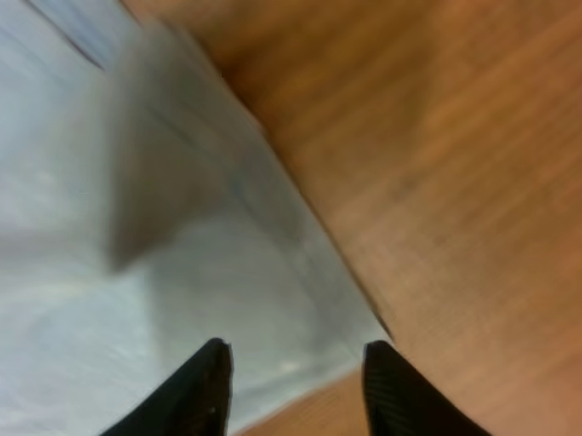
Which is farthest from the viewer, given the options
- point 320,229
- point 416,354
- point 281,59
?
point 416,354

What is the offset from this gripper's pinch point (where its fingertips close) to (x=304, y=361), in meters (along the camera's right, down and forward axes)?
(0.005, 0.022, 0.060)

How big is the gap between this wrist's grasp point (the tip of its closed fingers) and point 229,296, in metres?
0.049

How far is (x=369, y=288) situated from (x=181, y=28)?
0.338 ft

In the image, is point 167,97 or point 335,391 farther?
point 335,391

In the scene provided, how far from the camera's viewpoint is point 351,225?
131 mm

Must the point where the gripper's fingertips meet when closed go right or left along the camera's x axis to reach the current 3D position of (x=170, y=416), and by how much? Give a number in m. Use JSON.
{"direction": "left", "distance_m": 0.019}

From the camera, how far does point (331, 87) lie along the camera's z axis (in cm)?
11.2

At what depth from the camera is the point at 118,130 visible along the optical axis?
110mm

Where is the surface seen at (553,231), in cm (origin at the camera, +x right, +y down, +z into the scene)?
(9.7, 0.5, 14.3)

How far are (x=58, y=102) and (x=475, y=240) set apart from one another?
139 millimetres

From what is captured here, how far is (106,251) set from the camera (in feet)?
0.410

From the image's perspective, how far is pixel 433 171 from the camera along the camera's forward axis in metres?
0.127

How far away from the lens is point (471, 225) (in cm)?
13.7

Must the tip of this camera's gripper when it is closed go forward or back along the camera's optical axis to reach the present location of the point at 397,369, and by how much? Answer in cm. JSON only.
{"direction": "back", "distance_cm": 2.0}

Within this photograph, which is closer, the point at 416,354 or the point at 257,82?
the point at 257,82

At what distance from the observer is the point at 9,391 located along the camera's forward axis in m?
0.144

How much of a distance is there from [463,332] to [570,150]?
3.09 inches

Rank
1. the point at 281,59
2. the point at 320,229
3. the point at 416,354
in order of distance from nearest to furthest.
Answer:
1. the point at 281,59
2. the point at 320,229
3. the point at 416,354

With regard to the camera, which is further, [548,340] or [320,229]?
[548,340]

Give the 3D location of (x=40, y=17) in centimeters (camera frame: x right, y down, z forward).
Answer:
(-6.2, -5.0, 9.7)

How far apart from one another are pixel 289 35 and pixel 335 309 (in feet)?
0.307

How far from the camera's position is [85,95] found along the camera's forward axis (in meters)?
0.105

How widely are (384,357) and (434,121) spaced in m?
0.075

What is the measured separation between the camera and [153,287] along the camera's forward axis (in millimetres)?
132

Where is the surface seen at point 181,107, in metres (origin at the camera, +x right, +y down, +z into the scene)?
(-0.030, -0.031, 0.109)
